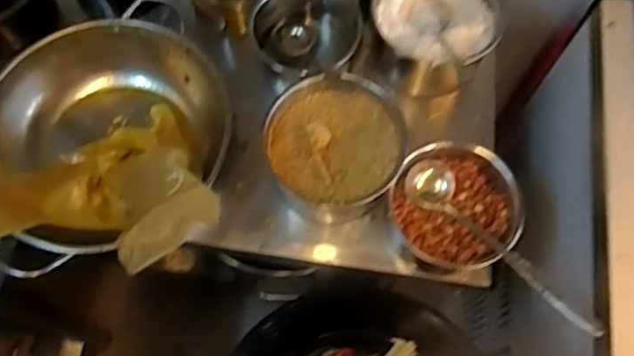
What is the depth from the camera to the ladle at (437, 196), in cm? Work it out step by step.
Opposite edges: (418, 161), (596, 337)
True size parallel to the image plane: about 29.0 cm
Size in the image = sqrt((596 - 418)^2 + (337 - 161)^2) = 250 px
Focal length: about 590 px
Depth = focal length * true size / size in the image = 590 * 29.0 / 250 = 68.4 cm
